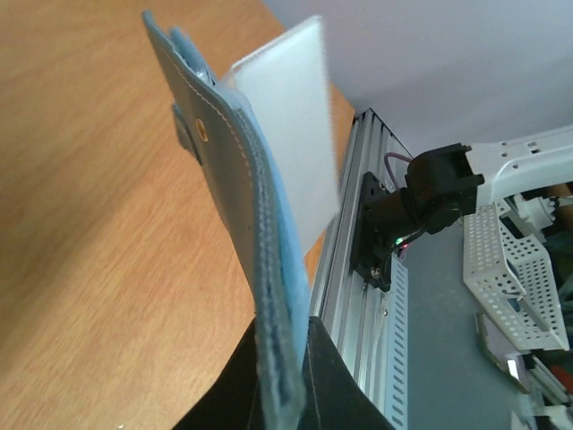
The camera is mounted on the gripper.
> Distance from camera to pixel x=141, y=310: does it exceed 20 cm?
yes
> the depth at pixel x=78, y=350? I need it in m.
0.204 m
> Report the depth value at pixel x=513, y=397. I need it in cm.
58.8 cm
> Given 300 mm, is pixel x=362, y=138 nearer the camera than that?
no
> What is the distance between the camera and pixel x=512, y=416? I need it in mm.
555 mm
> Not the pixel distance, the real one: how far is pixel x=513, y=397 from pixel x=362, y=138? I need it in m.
0.512 m
